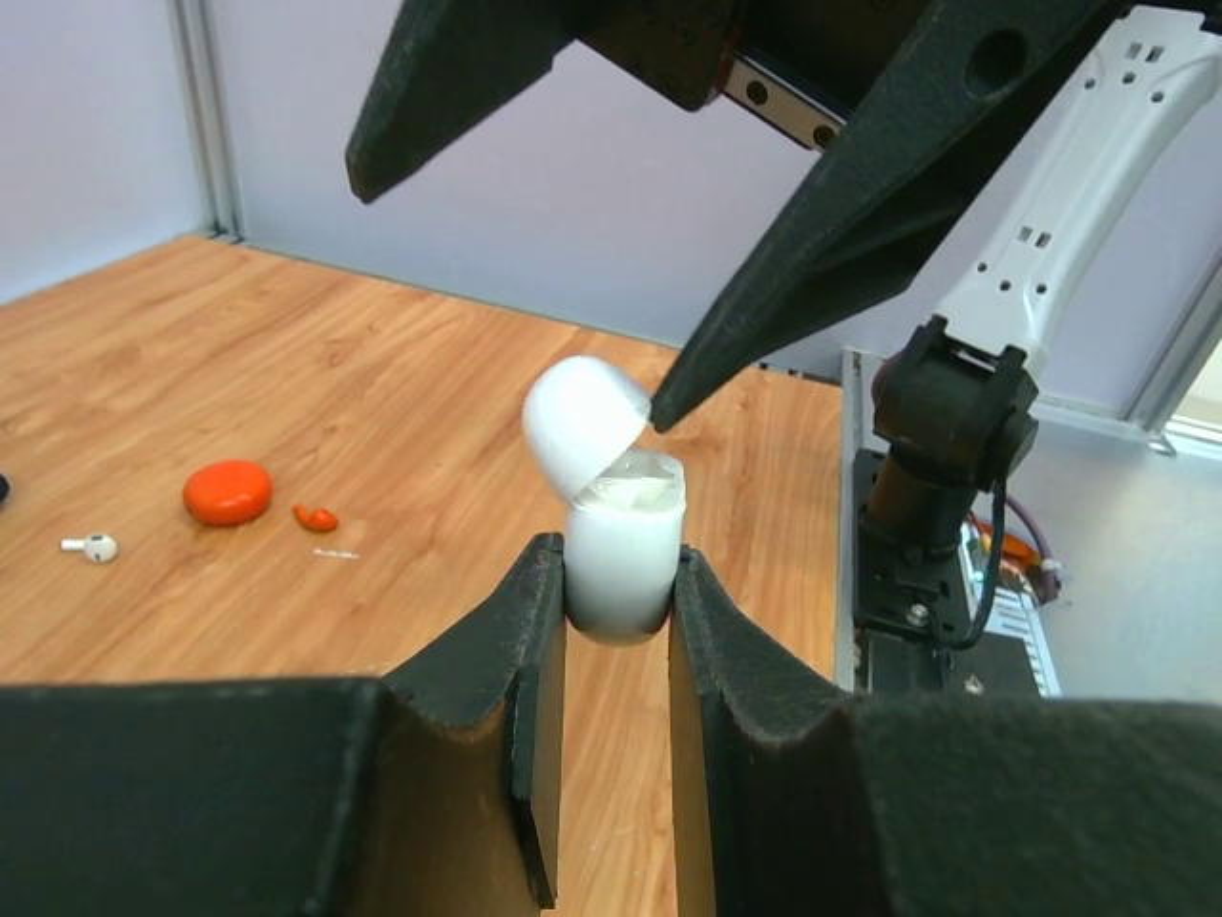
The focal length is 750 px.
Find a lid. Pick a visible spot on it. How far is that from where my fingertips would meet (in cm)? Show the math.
Where the fingertips would meet: at (619, 558), depth ≈ 14.9 cm
Lid: at (583, 411), depth ≈ 12.3 cm
Forward = object depth - fingertip depth = 12.3 - 14.9 = -2.6 cm
Right of the fingertips ≈ -0.6 cm
Down from the fingertips ≈ -2.7 cm
Total distance = √(forward² + right² + down²) = √((-2.6)² + (-0.6)² + (-2.7)²) = 3.8 cm
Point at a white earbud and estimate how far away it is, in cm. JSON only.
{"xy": [100, 549], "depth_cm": 40.1}
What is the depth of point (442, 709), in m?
0.068
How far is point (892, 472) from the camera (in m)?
0.481
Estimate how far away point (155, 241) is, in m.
0.802
